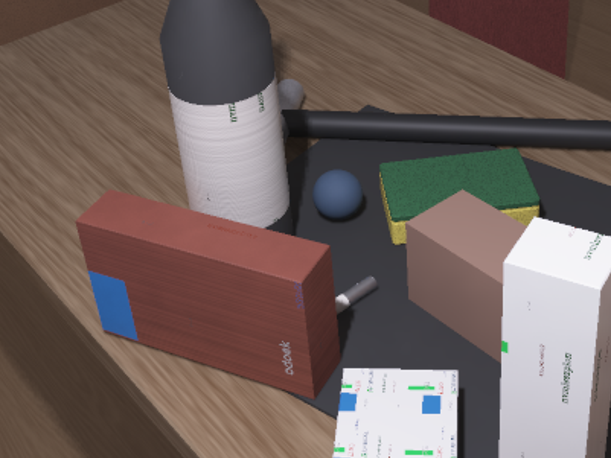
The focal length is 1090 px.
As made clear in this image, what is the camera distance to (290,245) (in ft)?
2.247

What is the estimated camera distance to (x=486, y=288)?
2.309 feet

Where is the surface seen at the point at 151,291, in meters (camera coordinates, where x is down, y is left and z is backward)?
(0.042, 0.103, -0.732)

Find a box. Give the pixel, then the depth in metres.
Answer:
(214,289), 0.699 metres

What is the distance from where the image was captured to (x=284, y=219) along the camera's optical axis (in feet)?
2.680

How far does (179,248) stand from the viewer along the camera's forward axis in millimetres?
693

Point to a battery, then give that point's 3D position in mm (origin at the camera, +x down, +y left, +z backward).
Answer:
[355, 294], at (47, -36, -783)

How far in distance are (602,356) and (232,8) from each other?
0.327 metres

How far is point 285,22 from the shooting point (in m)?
1.159

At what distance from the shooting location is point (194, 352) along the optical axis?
749 mm

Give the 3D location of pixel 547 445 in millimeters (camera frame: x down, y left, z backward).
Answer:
(114, -127, -582)

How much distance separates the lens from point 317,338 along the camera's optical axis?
69.8cm

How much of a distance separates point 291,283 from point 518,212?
24.1cm

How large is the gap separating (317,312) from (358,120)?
0.298 metres

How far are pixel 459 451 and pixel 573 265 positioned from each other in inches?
7.84

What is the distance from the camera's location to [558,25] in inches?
94.03
